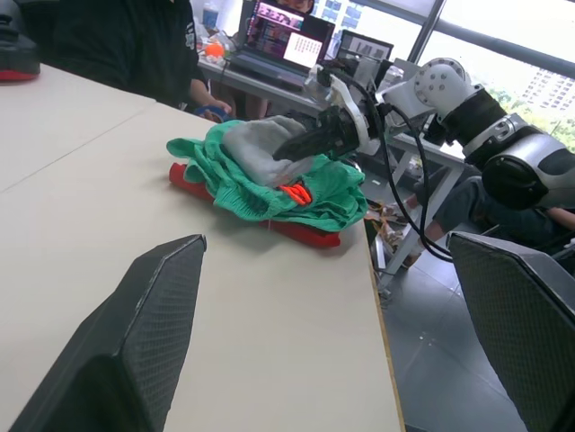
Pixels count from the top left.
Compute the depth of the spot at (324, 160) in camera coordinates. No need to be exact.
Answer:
approximately 438 mm
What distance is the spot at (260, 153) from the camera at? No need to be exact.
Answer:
approximately 407 mm
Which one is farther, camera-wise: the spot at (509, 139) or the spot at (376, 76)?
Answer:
the spot at (376, 76)
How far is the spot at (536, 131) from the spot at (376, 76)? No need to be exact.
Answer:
approximately 202 mm
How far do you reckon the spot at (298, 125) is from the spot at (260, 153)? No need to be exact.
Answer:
approximately 77 mm
